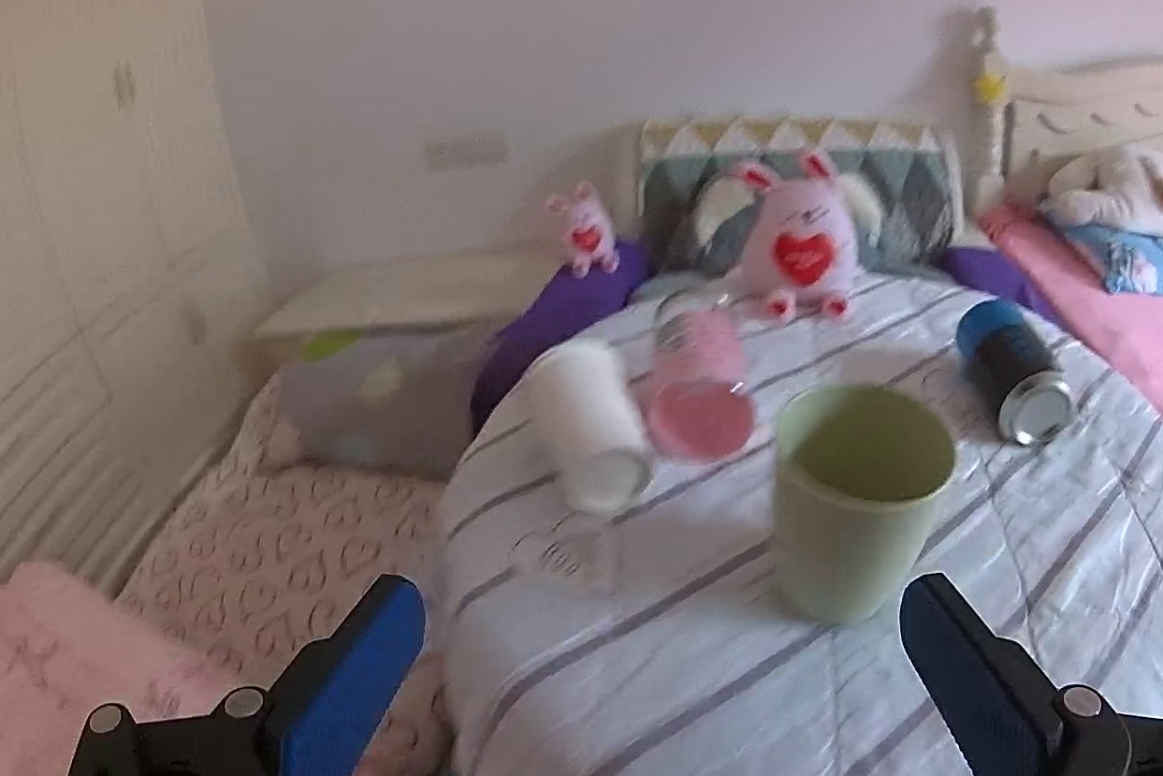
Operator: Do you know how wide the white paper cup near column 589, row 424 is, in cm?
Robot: Approximately 6.1 centimetres.
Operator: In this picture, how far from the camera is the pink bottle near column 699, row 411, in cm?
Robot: 35.6 centimetres or so.
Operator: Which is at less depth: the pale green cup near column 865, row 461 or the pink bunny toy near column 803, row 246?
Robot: Looks like the pale green cup.
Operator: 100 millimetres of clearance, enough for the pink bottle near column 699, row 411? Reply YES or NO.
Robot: YES
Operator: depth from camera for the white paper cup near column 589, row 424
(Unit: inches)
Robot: That's 13.1 inches.
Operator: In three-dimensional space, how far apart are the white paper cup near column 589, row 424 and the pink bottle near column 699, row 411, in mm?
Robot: The distance is about 70 millimetres.
